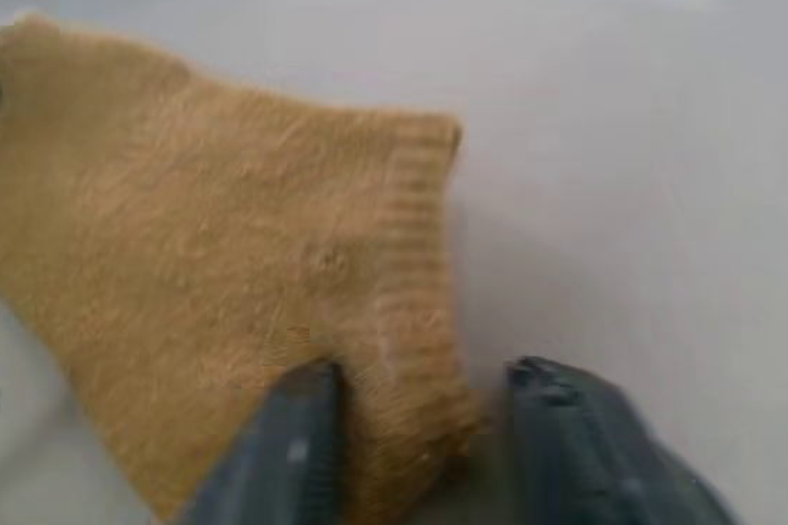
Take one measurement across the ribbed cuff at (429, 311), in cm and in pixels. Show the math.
Real span ≈ 7.2 cm
Edges: (403, 516), (455, 121)
Span in pixels = sqrt((455 - 403)^2 + (516 - 121)^2) = 398 px
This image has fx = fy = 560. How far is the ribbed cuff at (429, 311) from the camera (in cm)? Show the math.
Distance from the camera = focal length * real span / span in pixels = 560 * 7.2 / 398 = 10.1 cm
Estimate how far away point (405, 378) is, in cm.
8.9
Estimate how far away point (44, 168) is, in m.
0.128
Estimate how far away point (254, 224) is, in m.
0.111
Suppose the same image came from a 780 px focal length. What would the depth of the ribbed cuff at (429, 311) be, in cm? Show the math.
Distance from the camera = focal length * real span / span in pixels = 780 * 7.2 / 398 = 14.1 cm
